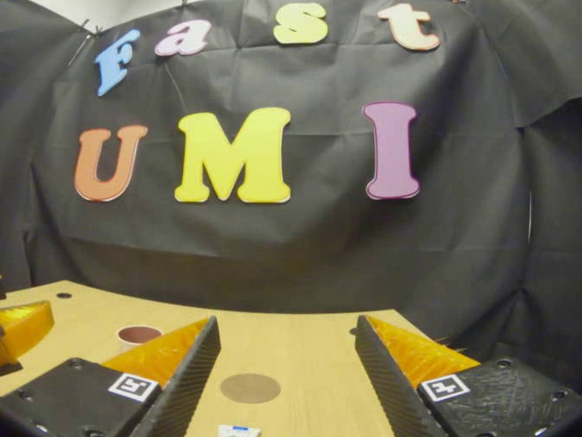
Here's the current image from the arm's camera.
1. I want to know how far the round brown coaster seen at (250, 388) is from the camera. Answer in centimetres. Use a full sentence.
Along the camera's viewing axis, the round brown coaster seen at (250, 388) is 36.6 centimetres out.
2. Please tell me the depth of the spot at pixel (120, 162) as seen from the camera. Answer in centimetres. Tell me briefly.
The depth of the spot at pixel (120, 162) is 82.5 centimetres.
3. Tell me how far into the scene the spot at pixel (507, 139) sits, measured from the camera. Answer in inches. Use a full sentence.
The spot at pixel (507, 139) lies at roughly 25.1 inches from the camera.
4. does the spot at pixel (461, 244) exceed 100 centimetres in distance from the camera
nope
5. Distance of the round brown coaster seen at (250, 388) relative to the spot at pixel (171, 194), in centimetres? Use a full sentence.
The Euclidean distance from the spot at pixel (171, 194) to the round brown coaster seen at (250, 388) measures 66.4 centimetres.
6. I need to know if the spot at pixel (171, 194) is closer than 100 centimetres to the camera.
yep
